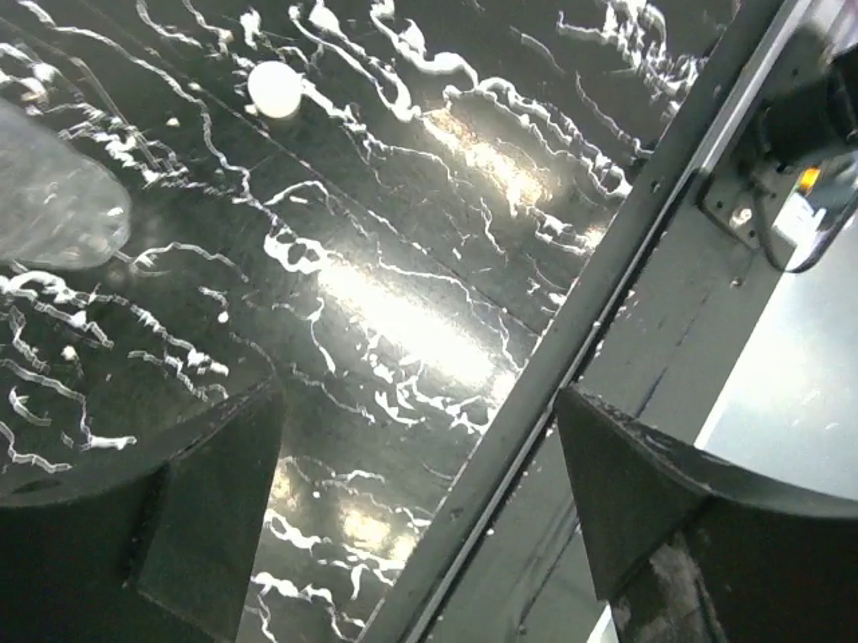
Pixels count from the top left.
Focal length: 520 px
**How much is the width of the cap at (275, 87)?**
Approximately 34 mm

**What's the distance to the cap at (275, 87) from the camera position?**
Approximately 329 mm

